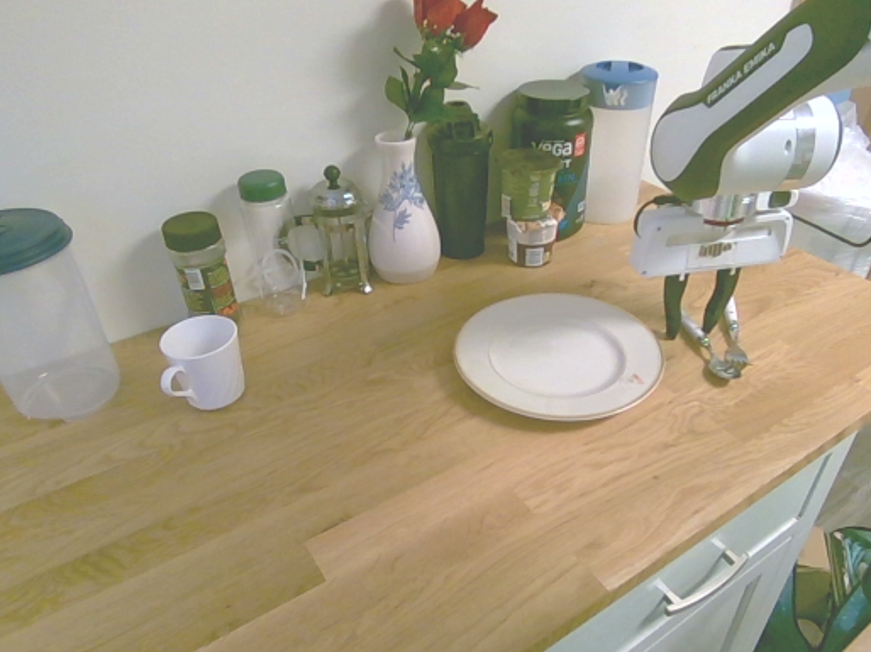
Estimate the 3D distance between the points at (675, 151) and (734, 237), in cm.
22.5
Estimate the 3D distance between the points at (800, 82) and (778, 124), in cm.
12.8
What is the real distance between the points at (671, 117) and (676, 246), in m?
0.194
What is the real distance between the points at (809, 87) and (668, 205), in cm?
27.7
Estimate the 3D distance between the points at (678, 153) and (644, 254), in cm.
17.9
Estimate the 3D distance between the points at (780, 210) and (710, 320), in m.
0.165
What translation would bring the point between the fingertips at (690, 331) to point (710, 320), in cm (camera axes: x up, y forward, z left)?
1.3, -0.4, -2.6
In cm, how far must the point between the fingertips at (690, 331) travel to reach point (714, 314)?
3.7
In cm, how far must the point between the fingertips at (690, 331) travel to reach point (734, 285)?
8.1
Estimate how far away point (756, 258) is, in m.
0.821
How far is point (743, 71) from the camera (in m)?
0.540
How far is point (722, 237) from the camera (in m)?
0.798
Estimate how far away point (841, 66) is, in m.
0.473
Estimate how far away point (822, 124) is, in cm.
62.0
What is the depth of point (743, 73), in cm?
54.0
